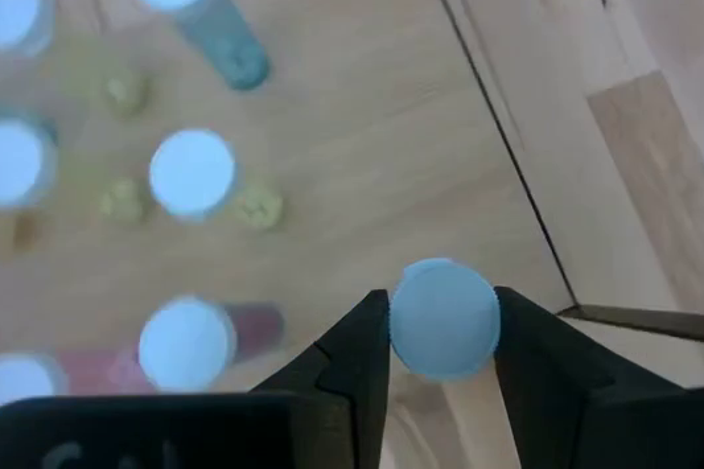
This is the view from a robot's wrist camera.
1. For my lab report, what is the width of the white cap at pixel (x=189, y=338) in mm?
28
